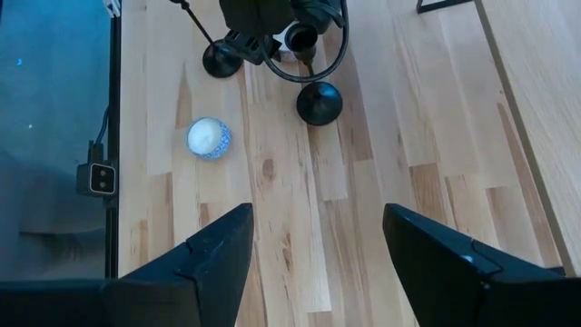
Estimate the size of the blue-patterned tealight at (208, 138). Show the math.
True span ≈ 6.4 cm
Opposite edges: (187, 138), (231, 138)
Span in pixels = 231 - 187 = 44 px
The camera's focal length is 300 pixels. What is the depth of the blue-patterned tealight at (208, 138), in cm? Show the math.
Distance from the camera = focal length * true span / span in pixels = 300 * 6.4 / 44 = 43.6 cm
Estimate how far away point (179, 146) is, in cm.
47.2
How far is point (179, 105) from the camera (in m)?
0.488
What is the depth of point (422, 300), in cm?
8.1
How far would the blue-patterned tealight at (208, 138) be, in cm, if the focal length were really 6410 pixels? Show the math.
Distance from the camera = focal length * true span / span in pixels = 6410 * 6.4 / 44 = 932.4 cm
